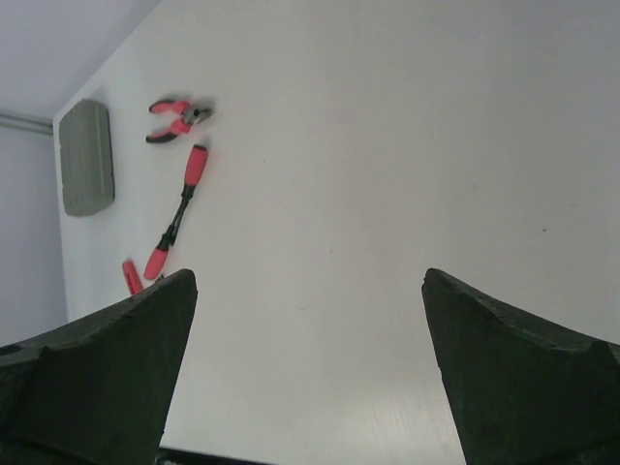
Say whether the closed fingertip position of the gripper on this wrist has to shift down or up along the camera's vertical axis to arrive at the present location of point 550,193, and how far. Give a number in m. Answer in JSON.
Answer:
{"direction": "up", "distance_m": 0.046}

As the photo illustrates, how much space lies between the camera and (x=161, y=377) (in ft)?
0.374

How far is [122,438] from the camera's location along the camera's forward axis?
0.091 metres

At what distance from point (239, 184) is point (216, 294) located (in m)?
0.152

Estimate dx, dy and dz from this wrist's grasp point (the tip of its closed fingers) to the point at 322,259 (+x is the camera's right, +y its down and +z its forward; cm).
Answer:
(1.2, 1.2, 26.0)

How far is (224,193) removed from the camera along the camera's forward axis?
1.660 feet

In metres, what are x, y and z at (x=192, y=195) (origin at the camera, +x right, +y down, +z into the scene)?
(-0.174, -0.053, 0.544)

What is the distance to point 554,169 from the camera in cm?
28.2

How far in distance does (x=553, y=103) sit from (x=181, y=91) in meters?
0.489

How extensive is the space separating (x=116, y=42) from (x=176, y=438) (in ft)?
2.277

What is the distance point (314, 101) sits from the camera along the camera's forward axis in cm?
41.8

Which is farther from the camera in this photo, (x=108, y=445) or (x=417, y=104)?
(x=417, y=104)

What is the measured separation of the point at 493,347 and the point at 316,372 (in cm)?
34.6

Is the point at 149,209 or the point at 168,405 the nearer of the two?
the point at 168,405

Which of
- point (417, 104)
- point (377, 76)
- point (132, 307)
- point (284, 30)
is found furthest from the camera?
point (284, 30)

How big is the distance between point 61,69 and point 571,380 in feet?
3.065

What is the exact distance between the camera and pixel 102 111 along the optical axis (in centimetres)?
69.7

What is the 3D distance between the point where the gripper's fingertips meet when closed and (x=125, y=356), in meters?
0.074

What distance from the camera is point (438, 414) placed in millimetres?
332

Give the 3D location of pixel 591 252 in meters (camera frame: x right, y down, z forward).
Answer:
(0.199, 0.014, 0.268)

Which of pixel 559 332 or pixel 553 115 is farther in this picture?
pixel 553 115

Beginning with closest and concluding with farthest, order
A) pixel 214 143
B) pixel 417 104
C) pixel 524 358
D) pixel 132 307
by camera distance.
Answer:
pixel 524 358
pixel 132 307
pixel 417 104
pixel 214 143

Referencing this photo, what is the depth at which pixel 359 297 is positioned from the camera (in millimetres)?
381

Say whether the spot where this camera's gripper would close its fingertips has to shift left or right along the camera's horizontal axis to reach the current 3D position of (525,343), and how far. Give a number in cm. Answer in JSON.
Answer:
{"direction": "right", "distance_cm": 4.7}

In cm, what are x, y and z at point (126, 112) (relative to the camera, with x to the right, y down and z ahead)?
(-33.1, -21.2, 66.6)

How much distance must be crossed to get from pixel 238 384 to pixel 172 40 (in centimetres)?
51.9

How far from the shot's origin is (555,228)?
28.1 cm
